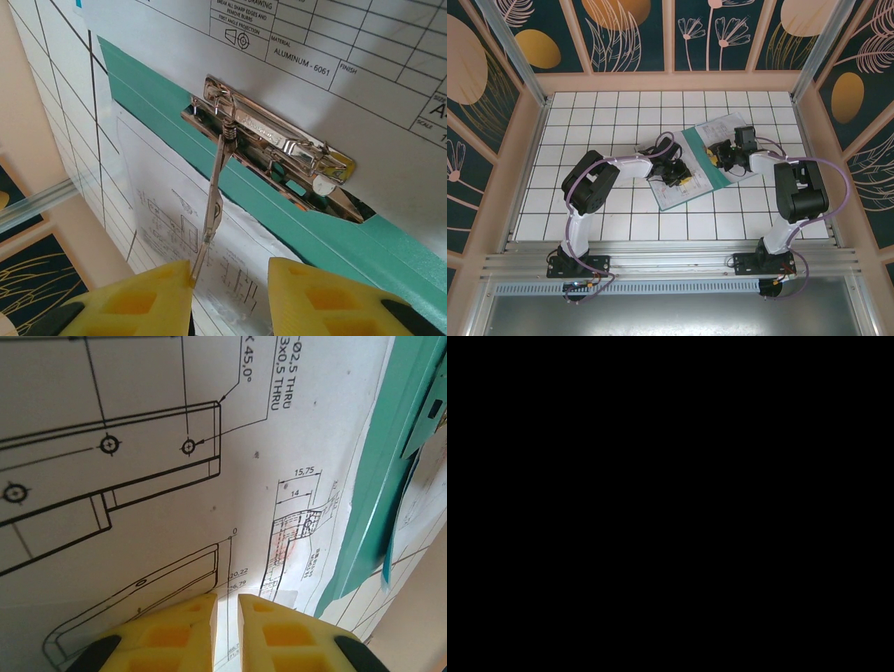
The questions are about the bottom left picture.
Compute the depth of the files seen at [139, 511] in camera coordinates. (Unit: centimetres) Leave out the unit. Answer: 5.9
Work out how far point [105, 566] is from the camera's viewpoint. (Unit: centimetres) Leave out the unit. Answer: 6.0
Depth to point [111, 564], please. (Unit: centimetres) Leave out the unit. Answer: 6.1
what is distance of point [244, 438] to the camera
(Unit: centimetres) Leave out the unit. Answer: 6.8
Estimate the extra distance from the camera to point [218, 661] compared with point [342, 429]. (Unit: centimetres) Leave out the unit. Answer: 2.3
